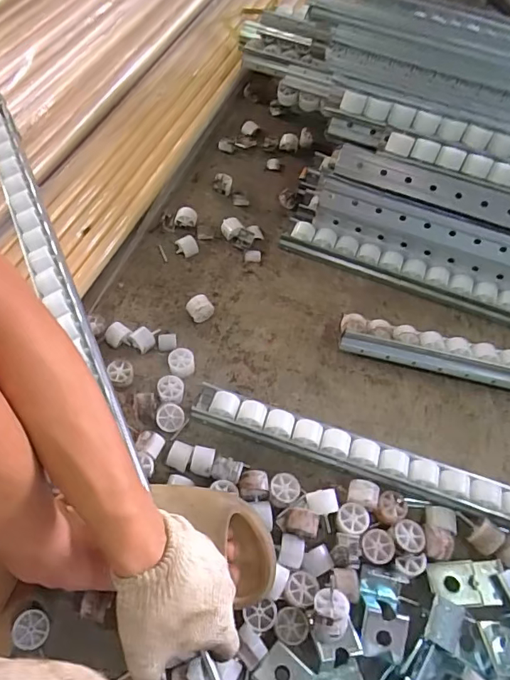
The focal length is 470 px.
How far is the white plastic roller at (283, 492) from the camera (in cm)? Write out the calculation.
Edge pixels: (284, 472), (284, 508)
True size ≈ 4.3 cm
Apparent size = 508 − 472 = 36 px
Distance = focal length × true size / apparent size = 470 × 4.3 / 36 = 56.1 cm
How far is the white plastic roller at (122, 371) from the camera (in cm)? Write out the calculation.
Edge pixels: (120, 359), (120, 388)
True size ≈ 3.9 cm
Apparent size = 388 − 359 = 29 px
Distance = focal length × true size / apparent size = 470 × 3.9 / 29 = 63.2 cm
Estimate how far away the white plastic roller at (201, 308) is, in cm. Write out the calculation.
Edge pixels: (192, 297), (208, 320)
True size ≈ 4.1 cm
Apparent size = √((208 − 192)² + (320 − 297)²) = 28 px
Distance = focal length × true size / apparent size = 470 × 4.1 / 28 = 68.8 cm
